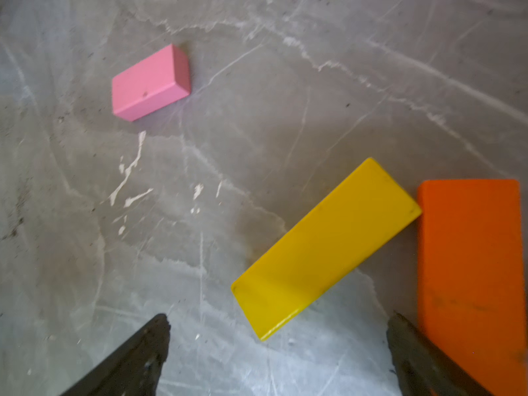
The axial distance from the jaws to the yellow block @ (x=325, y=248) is 12 millimetres.
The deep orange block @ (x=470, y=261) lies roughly 78 millimetres from the fingertips.
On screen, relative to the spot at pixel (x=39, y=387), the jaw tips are higher.
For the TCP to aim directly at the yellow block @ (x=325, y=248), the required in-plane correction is 21 millimetres right and 29 millimetres up.
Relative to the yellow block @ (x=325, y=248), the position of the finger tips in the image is lower.
